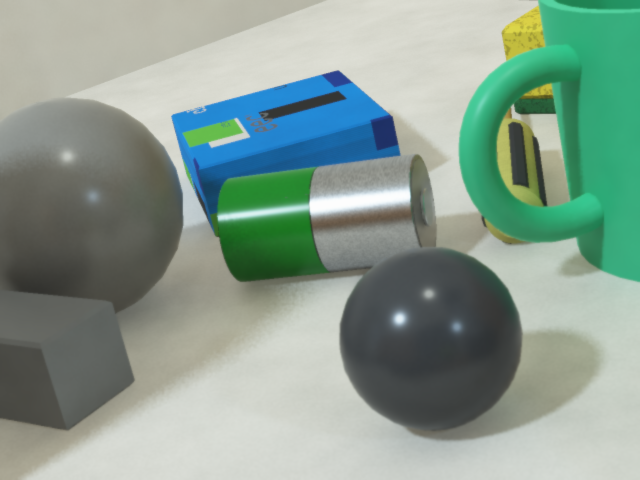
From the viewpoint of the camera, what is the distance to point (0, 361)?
0.376 m

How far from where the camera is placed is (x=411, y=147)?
53.6cm

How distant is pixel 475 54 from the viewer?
644 mm

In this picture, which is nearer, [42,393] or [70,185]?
[42,393]

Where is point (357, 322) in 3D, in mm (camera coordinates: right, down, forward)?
(8, 19, 316)

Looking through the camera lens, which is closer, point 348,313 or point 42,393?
point 348,313

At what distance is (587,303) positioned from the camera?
377mm

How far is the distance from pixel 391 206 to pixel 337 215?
0.055 feet

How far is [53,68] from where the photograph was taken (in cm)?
73.8

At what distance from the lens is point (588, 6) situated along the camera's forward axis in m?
0.416

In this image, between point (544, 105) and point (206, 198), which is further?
point (544, 105)

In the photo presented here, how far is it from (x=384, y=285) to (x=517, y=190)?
11.4 cm

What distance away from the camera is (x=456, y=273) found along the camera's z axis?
1.030 ft

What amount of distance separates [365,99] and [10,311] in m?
0.176

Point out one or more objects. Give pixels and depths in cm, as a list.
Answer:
- box [281, 133]: 49.6 cm
- mug [588, 132]: 37.6 cm

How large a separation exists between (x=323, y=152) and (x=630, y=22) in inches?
6.21

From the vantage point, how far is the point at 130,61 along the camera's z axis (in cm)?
76.4

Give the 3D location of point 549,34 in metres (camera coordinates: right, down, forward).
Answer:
(0.062, -0.056, 0.381)
